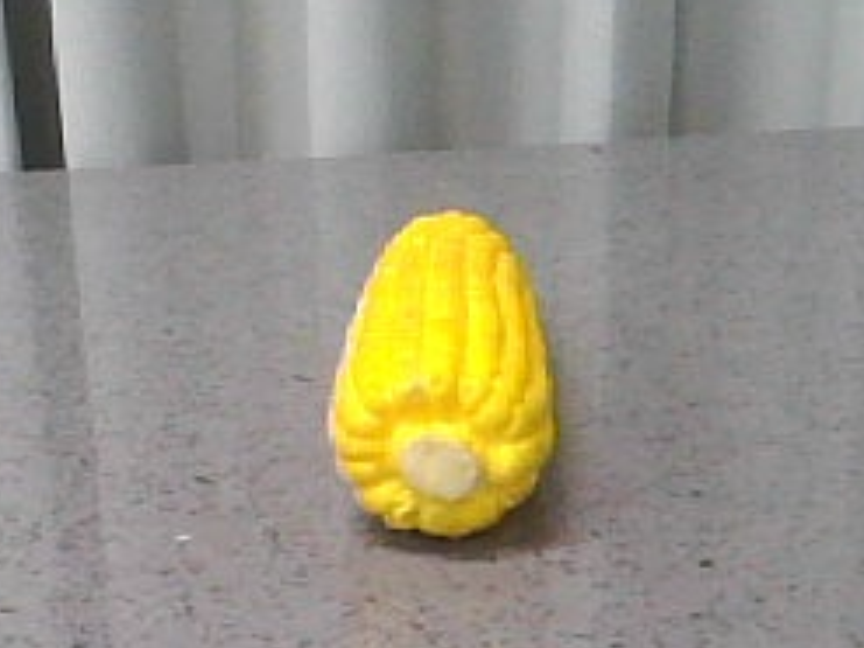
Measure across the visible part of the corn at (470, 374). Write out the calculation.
Real span ≈ 5.0 cm
Endpoints: (337, 374), (554, 374)
Span in pixels = 554 - 337 = 217 px
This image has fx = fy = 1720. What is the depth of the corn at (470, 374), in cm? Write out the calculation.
Depth = focal length · real span / span in pixels = 1720 · 5.0 / 217 = 39.6 cm
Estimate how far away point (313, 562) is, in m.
0.391
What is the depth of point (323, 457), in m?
0.448
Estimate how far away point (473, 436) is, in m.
0.371
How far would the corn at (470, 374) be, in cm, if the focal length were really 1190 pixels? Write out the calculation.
Depth = focal length · real span / span in pixels = 1190 · 5.0 / 217 = 27.4 cm
